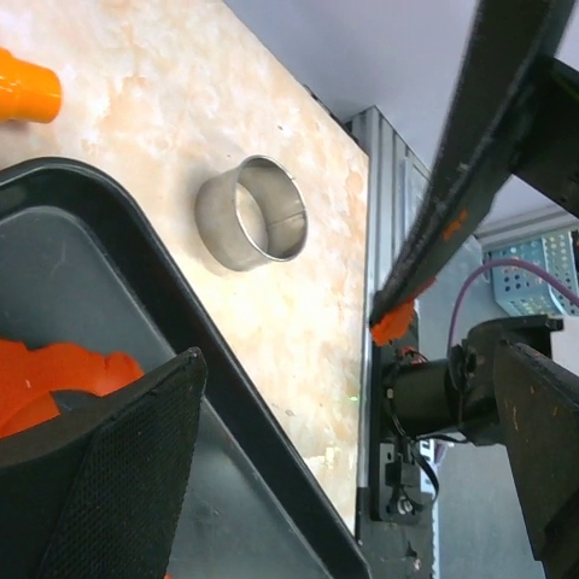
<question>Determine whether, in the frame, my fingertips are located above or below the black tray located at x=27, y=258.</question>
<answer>Below.</answer>
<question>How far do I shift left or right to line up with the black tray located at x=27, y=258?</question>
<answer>14.7 centimeters left.</answer>
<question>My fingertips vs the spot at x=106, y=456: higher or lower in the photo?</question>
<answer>Higher.</answer>
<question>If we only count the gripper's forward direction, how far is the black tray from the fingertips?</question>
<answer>Roughly 7.7 centimeters.</answer>
